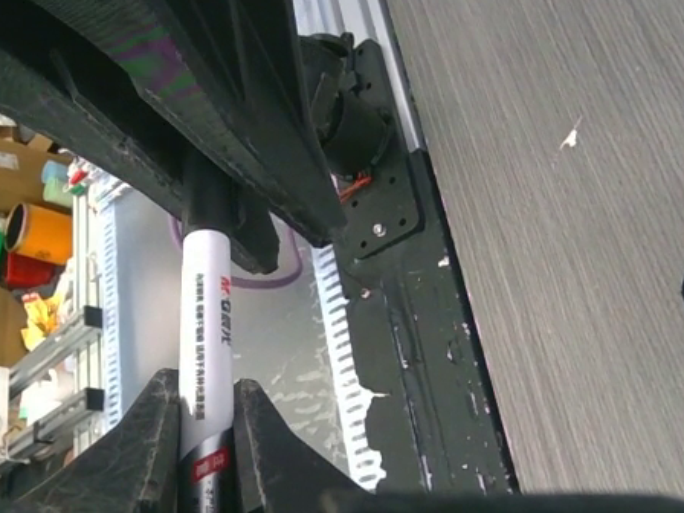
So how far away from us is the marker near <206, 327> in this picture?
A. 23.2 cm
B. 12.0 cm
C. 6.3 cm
B
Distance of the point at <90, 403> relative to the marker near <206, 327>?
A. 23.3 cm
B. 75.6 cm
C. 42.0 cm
B
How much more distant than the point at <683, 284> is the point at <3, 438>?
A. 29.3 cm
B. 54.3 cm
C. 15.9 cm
B
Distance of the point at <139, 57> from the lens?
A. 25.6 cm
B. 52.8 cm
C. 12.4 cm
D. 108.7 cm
C
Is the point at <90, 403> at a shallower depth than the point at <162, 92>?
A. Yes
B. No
B
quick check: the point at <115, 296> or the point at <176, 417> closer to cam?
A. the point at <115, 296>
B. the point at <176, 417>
B
